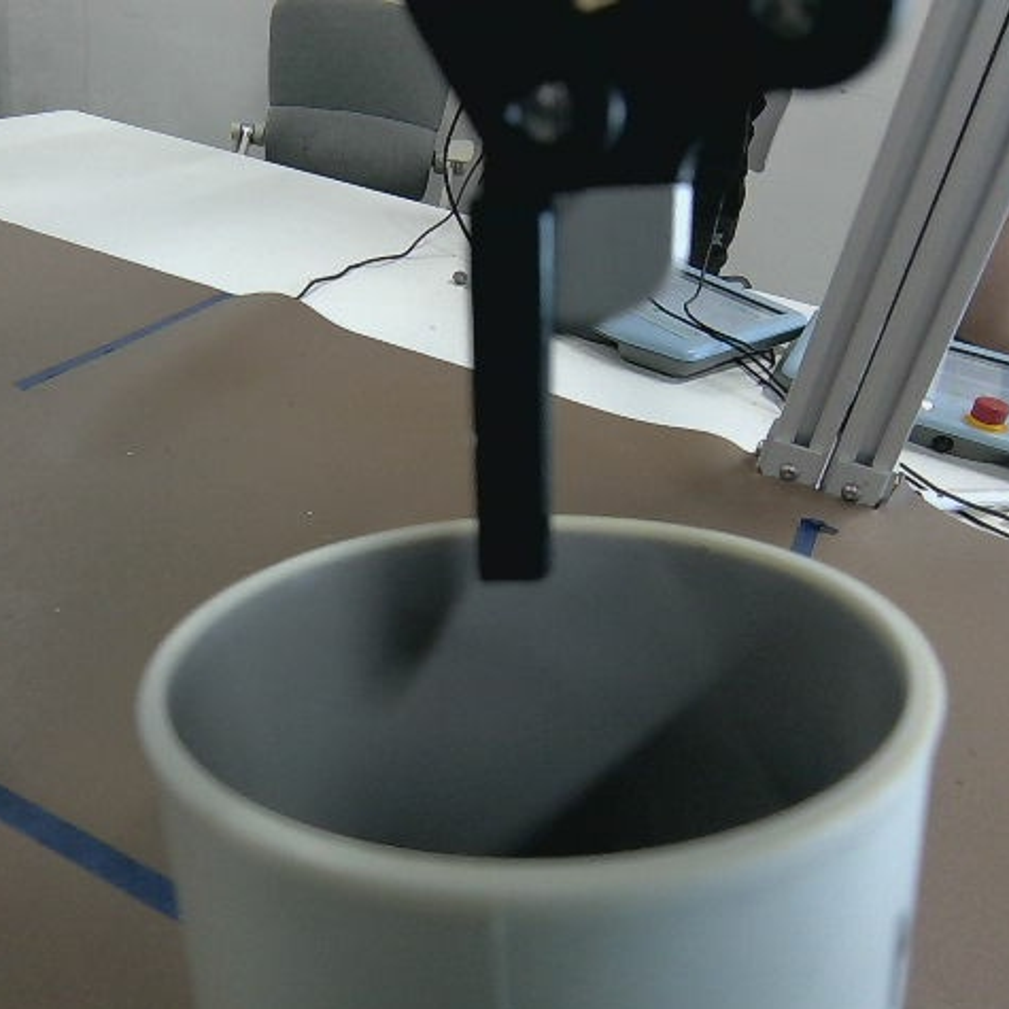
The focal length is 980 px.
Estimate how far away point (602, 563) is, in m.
0.142
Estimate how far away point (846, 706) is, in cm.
11.9
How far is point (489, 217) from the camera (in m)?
0.109
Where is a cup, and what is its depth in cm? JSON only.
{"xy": [621, 787], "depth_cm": 15.1}
